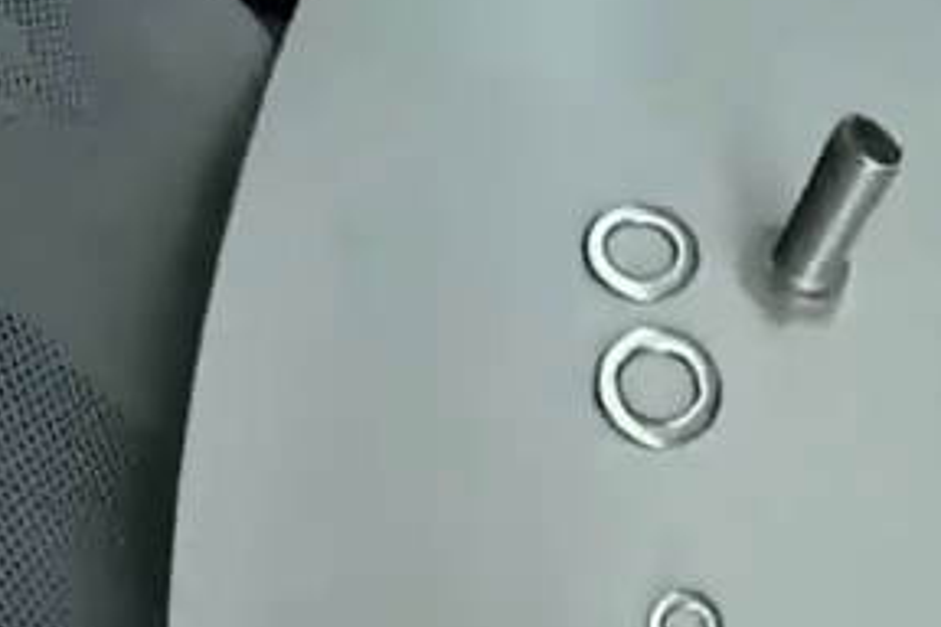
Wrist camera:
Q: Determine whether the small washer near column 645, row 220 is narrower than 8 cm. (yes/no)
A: yes
